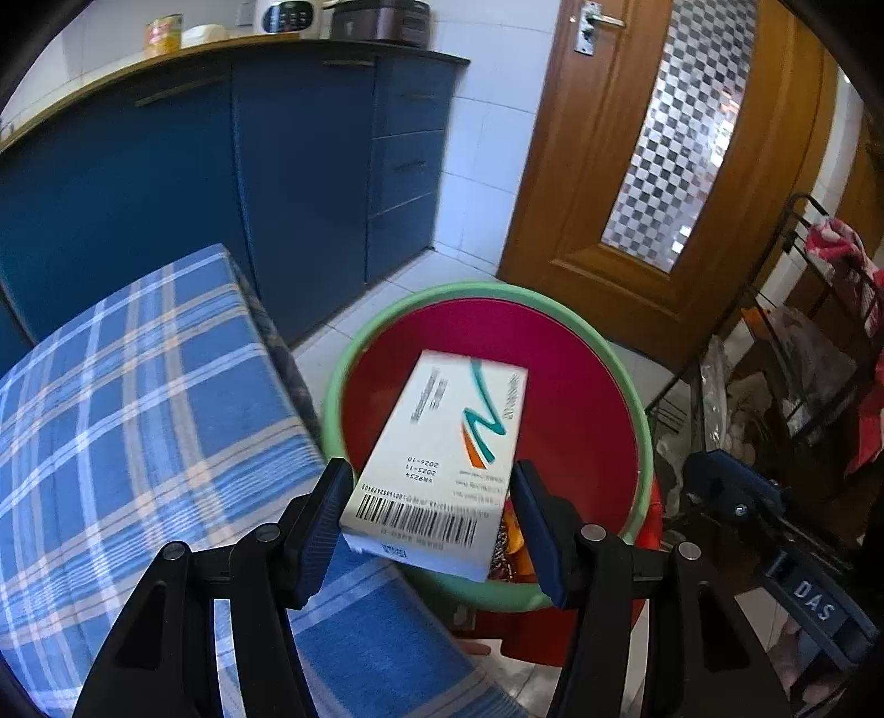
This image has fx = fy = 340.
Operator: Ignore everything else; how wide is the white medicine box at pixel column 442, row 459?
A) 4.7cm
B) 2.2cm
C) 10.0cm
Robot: A) 4.7cm
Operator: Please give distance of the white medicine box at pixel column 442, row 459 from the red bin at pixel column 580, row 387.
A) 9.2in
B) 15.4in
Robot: A) 9.2in
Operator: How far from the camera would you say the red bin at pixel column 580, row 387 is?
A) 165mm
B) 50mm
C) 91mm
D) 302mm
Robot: D) 302mm
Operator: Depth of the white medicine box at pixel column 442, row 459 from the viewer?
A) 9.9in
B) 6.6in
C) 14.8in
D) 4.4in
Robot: D) 4.4in
